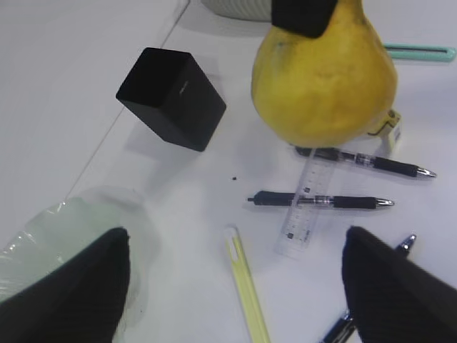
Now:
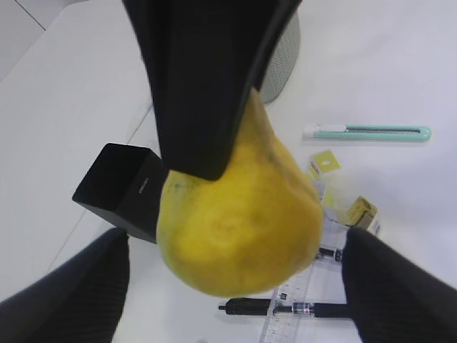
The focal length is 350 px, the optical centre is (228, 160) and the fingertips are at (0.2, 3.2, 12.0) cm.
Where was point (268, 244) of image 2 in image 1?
[358, 92]
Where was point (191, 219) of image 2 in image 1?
[293, 70]
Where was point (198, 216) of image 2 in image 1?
[299, 67]
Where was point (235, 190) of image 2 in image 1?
[334, 45]
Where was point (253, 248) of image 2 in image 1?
[347, 93]
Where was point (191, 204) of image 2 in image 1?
[293, 58]
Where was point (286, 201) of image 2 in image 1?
[375, 57]
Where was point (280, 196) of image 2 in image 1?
[371, 52]
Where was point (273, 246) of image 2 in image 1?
[362, 94]
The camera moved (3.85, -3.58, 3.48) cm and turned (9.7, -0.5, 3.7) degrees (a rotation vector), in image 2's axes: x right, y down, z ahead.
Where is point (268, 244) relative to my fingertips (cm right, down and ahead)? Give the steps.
Match in image 1: (358, 92)
Lens distortion: small
With the camera's turn undone = (358, 92) rotated by (-9.7, 0.5, -3.7) degrees = (356, 144)
Disparity in y = 144 - 244 = -100 px
Pixels from centre = 144 - 160 = -16 px
Depth = (focal length * move down - pixels from centre * move ahead) / disparity = (350 * (-3.58) - (-16) * 3.48) / (-100) = (-1253 - (-55.68)) / (-100) = -1197.32 / (-100) = 12.0 cm
Right of the camera = (x - centre x) * depth / focal length = (268 - 228) * 12.0 / 350 = 1.4 cm
Down from the camera = (y - centre y) * depth / focal length = (244 - 160) * 12.0 / 350 = 2.9 cm
Offset = (right, down, depth) - fingertips = (1.4, 2.9, 12.0) - (0.2, 3.2, 12.0) = (1.2, -0.3, 0.0) cm
Would closing now pinch that exact spot? yes
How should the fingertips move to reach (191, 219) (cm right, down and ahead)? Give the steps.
Match in image 1: (293, 70)
Lens distortion: small
With the camera's turn undone = (293, 70) rotated by (-9.7, 0.5, -3.7) degrees = (290, 127)
Disparity in x = 290 - 191 = 99 px
Pixels from centre = 290 - 228 = 62 px
Depth = (focal length * move right - pixels from centre * move ahead) / disparity = (350 * 3.85 - 62 * 3.48) / 99 = (1347.5 - 215.76) / 99 = 1131.74 / 99 = 11.4 cm
Right of the camera = (x - centre x) * depth / focal length = (191 - 228) * 11.4 / 350 = -1.2 cm
Down from the camera = (y - centre y) * depth / focal length = (219 - 160) * 11.4 / 350 = 1.9 cm
Offset = (right, down, depth) - fingertips = (-1.2, 1.9, 11.4) - (0.2, 3.2, 12.0) = (-1.4, -1.3, -0.6) cm
Would closing now pinch that exact spot? maybe
